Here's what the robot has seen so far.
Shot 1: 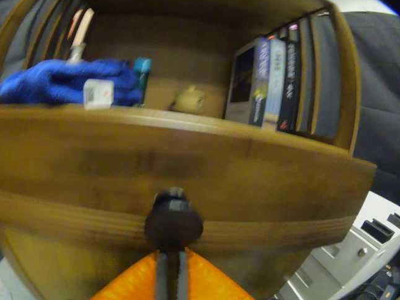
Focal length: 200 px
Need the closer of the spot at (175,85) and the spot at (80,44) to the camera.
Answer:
the spot at (80,44)
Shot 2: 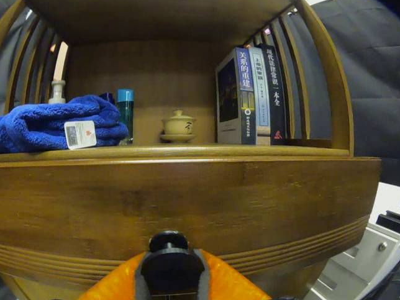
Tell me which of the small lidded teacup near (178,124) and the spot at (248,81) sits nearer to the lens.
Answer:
the spot at (248,81)
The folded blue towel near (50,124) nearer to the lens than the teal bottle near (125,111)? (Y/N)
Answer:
Y
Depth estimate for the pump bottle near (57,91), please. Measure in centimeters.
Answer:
40.3cm
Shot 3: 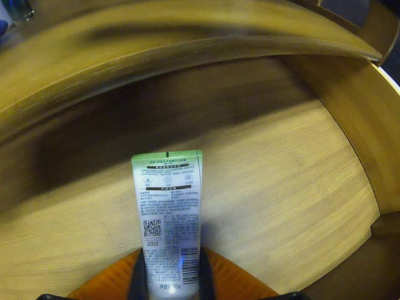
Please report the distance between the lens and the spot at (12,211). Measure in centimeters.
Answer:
13.0cm
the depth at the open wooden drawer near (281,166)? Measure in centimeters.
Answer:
18.3cm
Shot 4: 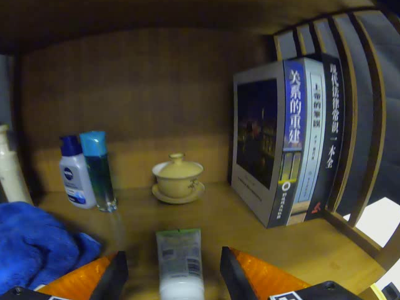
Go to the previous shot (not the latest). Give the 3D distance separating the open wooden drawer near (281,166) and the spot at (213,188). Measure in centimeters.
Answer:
7.1cm
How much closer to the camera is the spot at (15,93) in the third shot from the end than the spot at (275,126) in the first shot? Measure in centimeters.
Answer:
17.8cm
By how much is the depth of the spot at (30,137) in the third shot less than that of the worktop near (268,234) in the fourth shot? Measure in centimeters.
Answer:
9.6cm
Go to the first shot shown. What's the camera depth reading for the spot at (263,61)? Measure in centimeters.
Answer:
40.6cm
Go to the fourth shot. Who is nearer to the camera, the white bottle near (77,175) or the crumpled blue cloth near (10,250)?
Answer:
the crumpled blue cloth
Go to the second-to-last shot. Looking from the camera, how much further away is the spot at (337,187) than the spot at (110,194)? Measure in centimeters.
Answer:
3.2cm
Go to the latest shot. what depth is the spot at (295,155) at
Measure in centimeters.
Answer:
23.9cm
